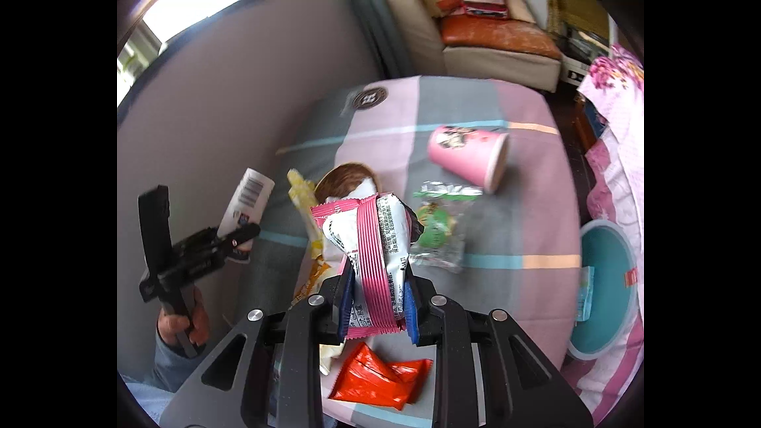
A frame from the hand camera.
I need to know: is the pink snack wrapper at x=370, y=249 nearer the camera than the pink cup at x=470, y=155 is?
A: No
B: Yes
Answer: B
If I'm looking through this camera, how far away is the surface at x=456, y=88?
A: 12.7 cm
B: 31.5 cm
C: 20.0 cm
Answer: B
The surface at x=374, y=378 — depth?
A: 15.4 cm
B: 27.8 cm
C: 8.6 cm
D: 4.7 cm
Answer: A
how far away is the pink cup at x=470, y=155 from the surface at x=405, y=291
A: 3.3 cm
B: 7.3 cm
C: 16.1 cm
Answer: C
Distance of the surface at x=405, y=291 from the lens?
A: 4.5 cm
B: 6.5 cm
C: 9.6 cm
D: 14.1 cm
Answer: C
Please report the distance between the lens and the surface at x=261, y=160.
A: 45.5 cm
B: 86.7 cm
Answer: A
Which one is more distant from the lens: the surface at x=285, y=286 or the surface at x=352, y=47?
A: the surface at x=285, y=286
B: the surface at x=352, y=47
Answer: B
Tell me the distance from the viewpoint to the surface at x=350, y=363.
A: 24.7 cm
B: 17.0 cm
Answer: B
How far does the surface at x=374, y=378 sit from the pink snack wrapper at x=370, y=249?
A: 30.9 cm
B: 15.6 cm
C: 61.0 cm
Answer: B
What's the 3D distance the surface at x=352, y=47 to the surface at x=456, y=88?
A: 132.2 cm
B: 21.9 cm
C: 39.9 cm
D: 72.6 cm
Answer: D
